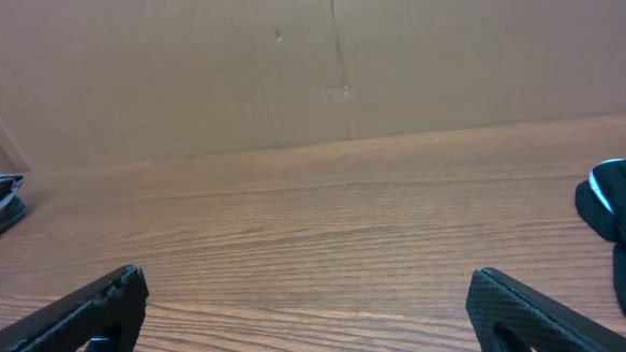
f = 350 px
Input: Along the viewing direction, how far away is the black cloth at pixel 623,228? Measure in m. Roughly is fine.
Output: 0.31 m.
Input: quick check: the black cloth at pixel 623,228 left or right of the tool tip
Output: Right.
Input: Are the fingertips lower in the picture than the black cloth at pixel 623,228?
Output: Yes.
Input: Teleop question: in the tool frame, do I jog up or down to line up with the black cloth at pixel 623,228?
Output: Down.
